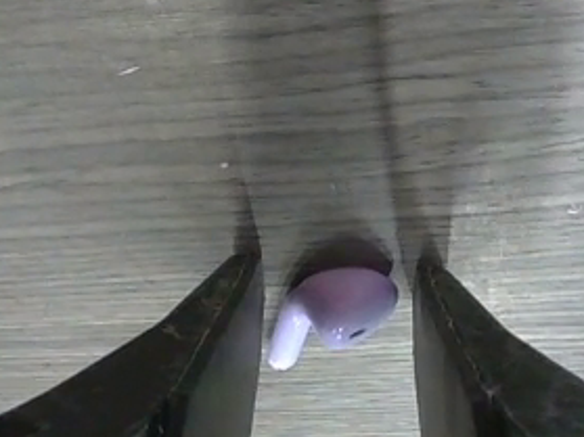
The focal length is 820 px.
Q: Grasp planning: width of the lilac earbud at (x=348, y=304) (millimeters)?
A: The physical width of the lilac earbud at (x=348, y=304) comes out to 14mm.
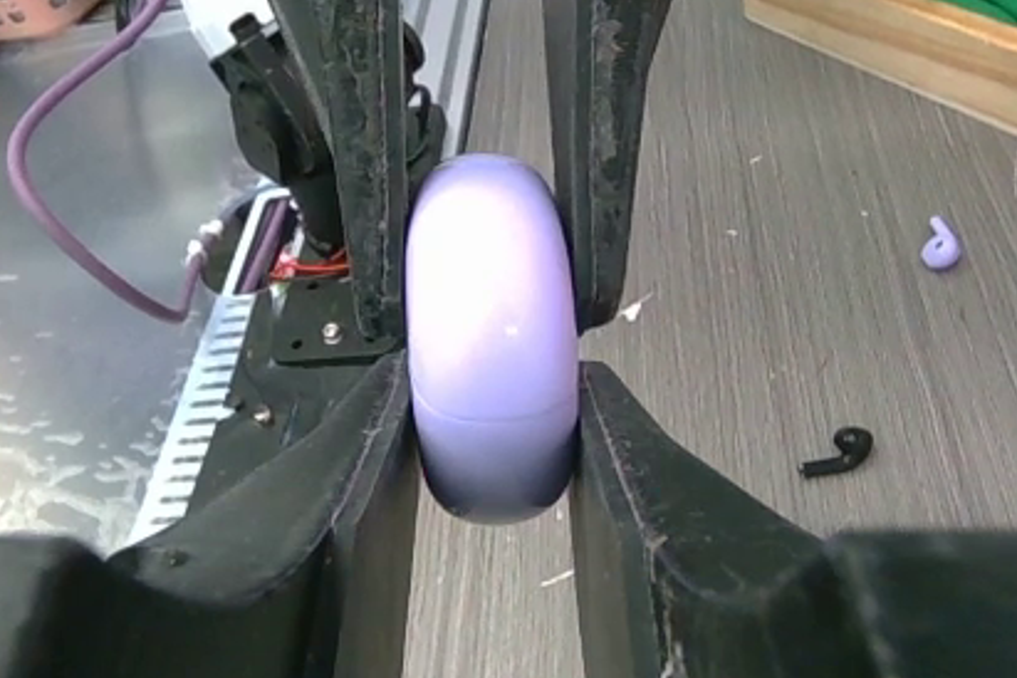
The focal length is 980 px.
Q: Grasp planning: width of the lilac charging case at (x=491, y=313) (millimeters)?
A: The physical width of the lilac charging case at (x=491, y=313) comes out to 20mm.
